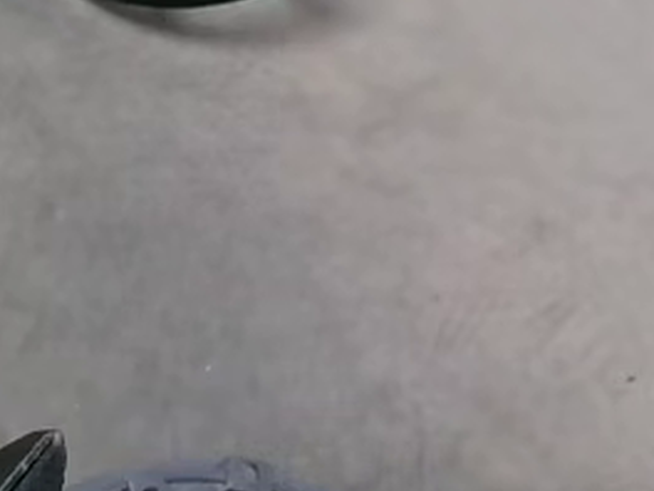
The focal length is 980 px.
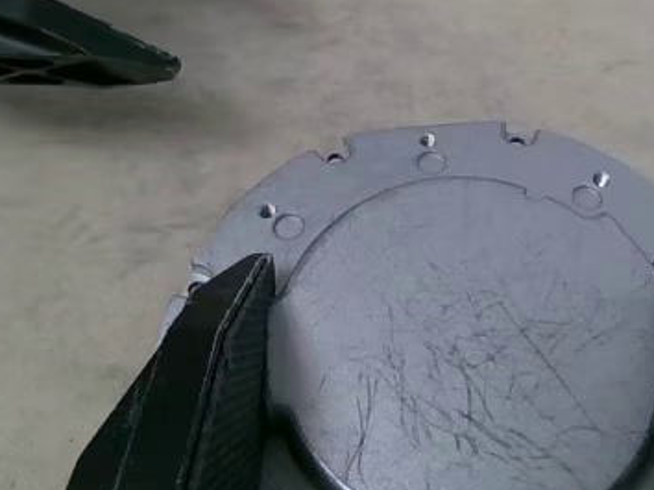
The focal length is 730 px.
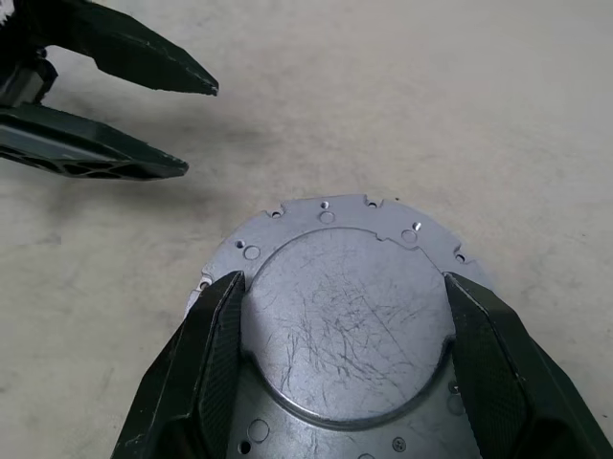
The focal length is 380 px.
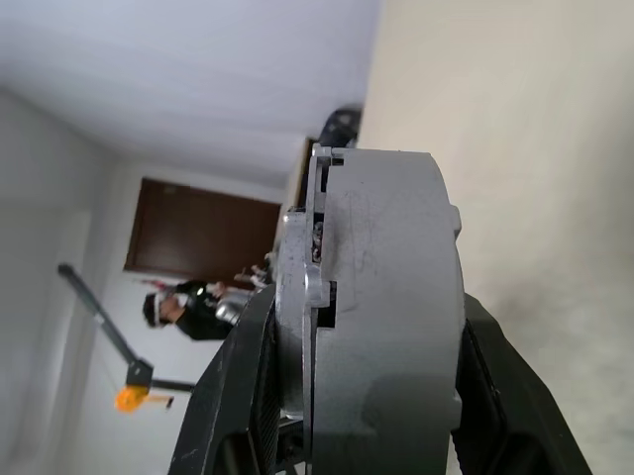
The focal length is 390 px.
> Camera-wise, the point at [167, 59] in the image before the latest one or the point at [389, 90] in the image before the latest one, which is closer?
The point at [167, 59] in the image before the latest one.
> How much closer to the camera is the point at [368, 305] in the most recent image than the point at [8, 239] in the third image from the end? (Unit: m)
0.071 metres.
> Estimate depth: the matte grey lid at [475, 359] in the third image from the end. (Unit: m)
Around 0.098 metres.
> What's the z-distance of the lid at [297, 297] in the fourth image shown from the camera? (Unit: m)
Around 0.077 metres.
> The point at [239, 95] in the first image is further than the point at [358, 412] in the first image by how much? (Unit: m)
Around 0.037 metres.
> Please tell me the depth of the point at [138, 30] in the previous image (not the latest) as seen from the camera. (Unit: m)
Around 0.120 metres.
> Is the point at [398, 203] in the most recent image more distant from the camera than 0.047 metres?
Yep.
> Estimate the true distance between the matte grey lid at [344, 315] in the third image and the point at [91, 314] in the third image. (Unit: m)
Around 0.076 metres.
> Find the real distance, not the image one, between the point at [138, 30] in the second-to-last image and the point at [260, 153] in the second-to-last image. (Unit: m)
Around 0.059 metres.
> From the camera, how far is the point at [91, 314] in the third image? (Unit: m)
Around 0.114 metres.
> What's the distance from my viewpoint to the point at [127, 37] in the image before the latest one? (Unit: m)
Around 0.119 metres.
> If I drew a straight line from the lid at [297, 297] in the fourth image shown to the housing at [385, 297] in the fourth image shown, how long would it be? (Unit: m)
Around 0.018 metres.
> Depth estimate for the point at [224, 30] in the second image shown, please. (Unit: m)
Around 0.164 metres.
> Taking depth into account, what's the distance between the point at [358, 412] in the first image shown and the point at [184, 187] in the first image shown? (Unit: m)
Around 0.055 metres.
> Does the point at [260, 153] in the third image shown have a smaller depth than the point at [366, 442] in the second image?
Nope.
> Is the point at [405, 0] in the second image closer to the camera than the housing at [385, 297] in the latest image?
Nope.
